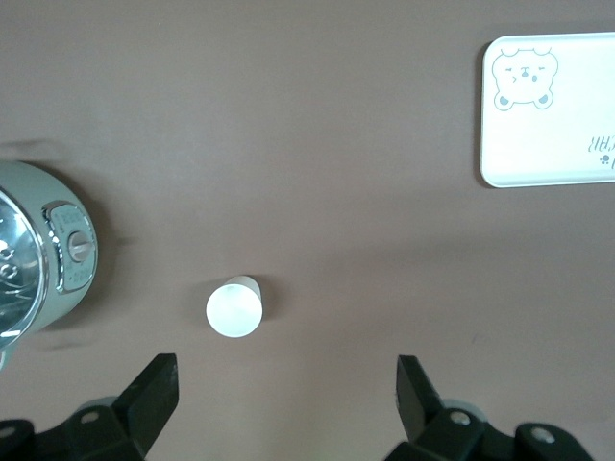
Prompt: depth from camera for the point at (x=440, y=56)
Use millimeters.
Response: 552 mm.

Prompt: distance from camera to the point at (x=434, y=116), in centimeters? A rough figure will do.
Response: 57 cm.

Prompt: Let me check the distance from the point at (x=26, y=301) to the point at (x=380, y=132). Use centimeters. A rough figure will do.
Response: 56 cm.

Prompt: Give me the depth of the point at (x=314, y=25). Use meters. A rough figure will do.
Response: 0.54 m.

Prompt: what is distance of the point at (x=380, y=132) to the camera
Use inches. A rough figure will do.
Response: 22 in.

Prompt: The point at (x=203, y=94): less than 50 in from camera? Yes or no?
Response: Yes.

